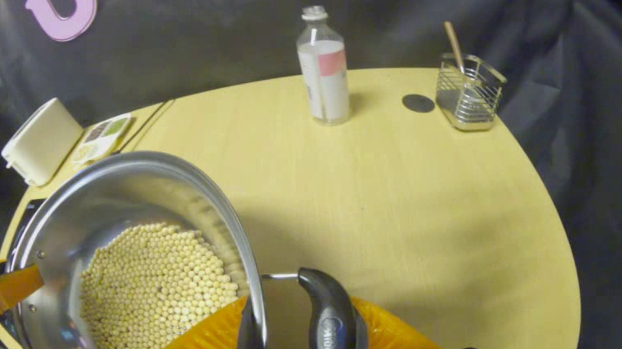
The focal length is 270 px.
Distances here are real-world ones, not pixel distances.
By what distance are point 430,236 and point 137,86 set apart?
678 mm

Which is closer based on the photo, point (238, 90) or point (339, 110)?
point (339, 110)

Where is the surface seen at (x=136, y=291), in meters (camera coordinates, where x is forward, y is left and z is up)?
(0.179, 0.160, -0.120)

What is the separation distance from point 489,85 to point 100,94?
32.59 inches

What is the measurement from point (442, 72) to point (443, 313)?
1.279ft

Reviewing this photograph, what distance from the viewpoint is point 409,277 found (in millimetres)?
231

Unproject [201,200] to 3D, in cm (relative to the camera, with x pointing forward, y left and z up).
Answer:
(16.9, 7.6, -1.9)

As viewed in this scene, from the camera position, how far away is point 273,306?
0.228 metres

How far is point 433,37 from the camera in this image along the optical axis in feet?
1.409

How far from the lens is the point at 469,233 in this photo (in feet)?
0.823

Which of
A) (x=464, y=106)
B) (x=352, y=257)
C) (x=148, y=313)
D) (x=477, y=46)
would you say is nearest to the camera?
(x=148, y=313)

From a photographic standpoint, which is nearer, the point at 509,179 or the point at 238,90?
the point at 509,179

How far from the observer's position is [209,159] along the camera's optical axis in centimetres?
38.9

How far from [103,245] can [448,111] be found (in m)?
0.507

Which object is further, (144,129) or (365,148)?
(144,129)

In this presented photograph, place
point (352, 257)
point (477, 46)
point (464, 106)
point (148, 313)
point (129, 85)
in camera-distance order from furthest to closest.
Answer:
point (129, 85) → point (477, 46) → point (464, 106) → point (352, 257) → point (148, 313)

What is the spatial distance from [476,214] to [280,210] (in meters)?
0.239

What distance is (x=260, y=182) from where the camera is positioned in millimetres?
342

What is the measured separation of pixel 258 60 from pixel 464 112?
15.94 inches

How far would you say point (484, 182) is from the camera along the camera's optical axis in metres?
0.293

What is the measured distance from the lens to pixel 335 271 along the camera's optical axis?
0.814 feet

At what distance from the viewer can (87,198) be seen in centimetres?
18.2

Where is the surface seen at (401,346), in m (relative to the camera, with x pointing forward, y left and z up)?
(0.077, -0.037, -0.076)
